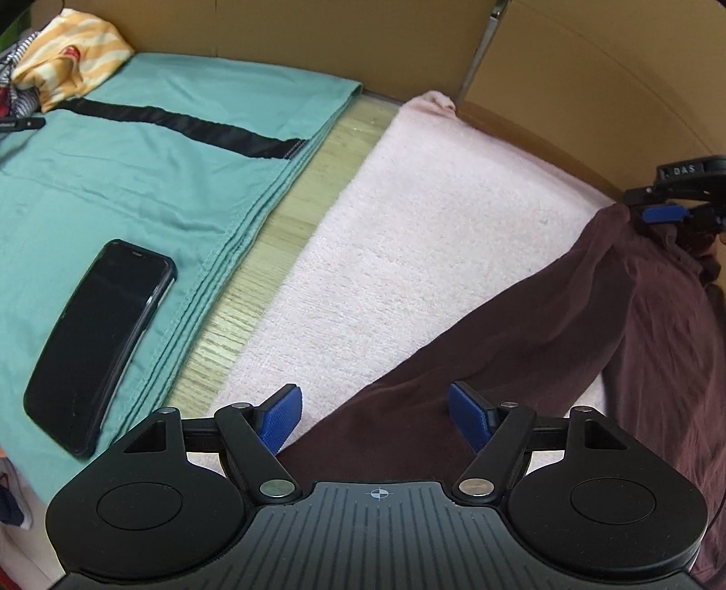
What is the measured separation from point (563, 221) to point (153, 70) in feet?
1.860

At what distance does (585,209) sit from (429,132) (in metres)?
0.199

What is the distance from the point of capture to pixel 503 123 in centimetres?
33.4

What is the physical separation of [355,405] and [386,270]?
0.328ft

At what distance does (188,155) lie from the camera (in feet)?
0.815

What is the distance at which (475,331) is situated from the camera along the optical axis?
19.9 cm

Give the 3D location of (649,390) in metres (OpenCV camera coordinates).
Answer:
(0.241, 0.073, 0.227)

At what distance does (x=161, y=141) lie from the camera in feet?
0.824

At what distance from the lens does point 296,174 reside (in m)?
0.264

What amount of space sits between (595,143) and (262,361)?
1.327 ft

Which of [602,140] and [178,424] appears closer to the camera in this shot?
[178,424]

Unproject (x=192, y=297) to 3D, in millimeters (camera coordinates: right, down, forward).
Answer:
(-116, -7, 190)

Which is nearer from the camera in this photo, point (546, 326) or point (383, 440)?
point (383, 440)

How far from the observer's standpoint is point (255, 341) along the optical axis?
0.188 m

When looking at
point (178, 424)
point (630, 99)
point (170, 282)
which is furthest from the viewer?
point (630, 99)

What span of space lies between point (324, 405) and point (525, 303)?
5.81 inches

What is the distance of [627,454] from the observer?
0.205 ft

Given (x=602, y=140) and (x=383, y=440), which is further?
(x=602, y=140)

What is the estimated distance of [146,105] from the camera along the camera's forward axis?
274 mm

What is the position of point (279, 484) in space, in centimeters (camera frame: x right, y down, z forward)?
(-2.1, 3.6, 6.2)

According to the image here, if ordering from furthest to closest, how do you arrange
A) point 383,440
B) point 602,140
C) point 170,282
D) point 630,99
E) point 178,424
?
point 602,140
point 630,99
point 170,282
point 383,440
point 178,424

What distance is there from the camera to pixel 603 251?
0.908ft

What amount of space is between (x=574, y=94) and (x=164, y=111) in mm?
444
